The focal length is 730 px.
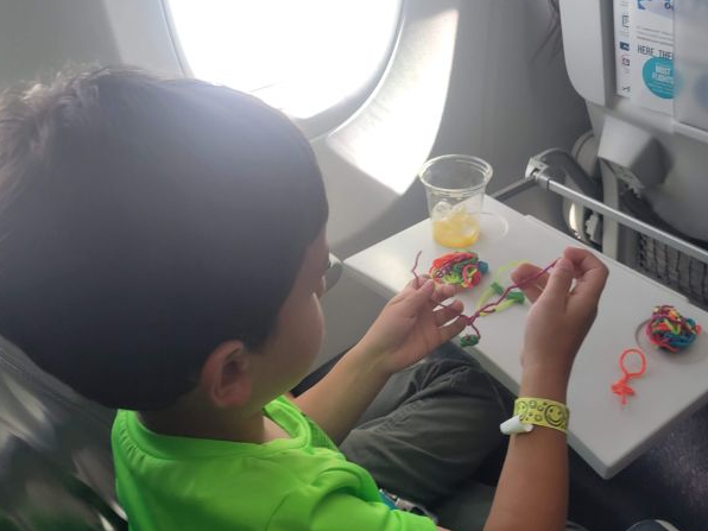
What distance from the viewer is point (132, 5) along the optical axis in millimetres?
1039

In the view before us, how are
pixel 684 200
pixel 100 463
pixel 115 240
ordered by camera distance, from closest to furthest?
pixel 115 240
pixel 100 463
pixel 684 200

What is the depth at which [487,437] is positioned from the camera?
1.05m

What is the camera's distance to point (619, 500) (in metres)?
1.31

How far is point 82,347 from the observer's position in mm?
494

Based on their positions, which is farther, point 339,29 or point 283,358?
point 339,29

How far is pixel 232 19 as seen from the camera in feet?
4.24

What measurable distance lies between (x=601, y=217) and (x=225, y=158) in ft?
3.97

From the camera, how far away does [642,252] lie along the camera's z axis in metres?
1.44

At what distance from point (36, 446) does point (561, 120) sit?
1397mm

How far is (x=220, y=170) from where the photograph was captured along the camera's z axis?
0.47 metres

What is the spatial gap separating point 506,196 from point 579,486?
559mm

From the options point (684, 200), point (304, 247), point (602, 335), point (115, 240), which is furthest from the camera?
point (684, 200)

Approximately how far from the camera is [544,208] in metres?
1.76

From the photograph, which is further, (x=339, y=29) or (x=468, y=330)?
(x=339, y=29)

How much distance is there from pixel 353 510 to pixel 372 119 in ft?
3.23

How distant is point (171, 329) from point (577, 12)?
87cm

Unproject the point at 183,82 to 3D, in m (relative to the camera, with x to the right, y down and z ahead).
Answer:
(-0.11, -0.12, 0.50)

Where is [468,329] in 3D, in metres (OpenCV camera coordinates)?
(0.14, 0.08, 0.91)

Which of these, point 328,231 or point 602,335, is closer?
point 602,335

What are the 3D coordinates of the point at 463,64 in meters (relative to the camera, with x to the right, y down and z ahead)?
(0.22, -0.40, 1.45)

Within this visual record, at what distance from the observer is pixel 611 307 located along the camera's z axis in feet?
3.05

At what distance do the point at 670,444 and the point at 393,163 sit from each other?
777 millimetres
